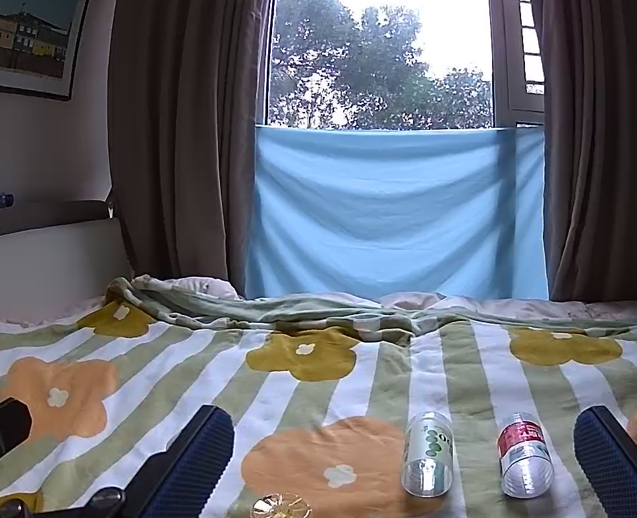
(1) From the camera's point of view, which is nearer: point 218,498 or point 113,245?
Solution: point 218,498
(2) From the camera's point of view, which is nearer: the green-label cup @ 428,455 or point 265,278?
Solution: green-label cup @ 428,455
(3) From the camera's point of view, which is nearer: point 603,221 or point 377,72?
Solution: point 603,221
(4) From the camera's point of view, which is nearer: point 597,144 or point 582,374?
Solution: point 582,374
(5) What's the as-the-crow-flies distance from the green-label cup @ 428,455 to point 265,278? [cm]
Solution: 118.0
